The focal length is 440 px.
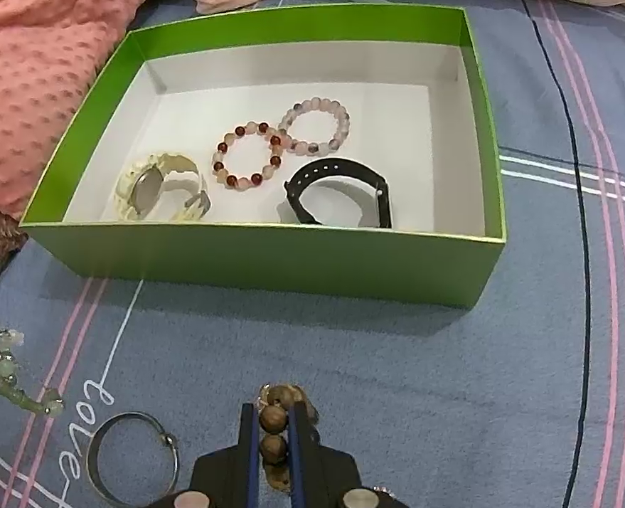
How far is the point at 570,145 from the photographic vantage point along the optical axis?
11.48 inches

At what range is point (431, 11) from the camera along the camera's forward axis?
0.922ft

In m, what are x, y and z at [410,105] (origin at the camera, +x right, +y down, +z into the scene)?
(0.078, -0.117, 0.325)

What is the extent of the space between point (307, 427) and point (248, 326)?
155 millimetres

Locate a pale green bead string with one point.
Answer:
(20, 386)

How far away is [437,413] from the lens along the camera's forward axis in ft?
0.706

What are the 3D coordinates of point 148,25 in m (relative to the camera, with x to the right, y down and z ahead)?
(-0.193, -0.288, 0.463)

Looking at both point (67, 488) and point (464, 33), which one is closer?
point (67, 488)

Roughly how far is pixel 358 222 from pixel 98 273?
183 millimetres

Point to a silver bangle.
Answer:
(131, 461)

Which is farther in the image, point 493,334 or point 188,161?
point 188,161

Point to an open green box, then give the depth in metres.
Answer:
(262, 265), 0.235 metres

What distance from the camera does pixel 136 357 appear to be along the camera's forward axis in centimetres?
25.5

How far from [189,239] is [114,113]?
0.577ft

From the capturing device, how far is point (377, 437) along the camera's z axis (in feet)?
0.700

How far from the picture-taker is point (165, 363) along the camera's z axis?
0.822ft

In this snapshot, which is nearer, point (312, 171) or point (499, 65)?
point (312, 171)

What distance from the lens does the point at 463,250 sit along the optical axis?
19.0cm

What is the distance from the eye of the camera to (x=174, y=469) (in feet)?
0.710

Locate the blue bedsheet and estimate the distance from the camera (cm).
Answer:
(531, 411), 20.7 cm

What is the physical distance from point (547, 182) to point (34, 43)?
47.2 centimetres
